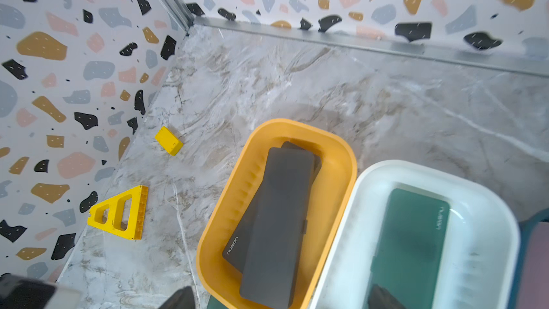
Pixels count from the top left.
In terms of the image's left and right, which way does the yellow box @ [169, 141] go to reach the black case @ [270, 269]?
right
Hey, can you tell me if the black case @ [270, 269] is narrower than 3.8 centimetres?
No
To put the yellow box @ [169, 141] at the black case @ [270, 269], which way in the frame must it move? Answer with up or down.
down
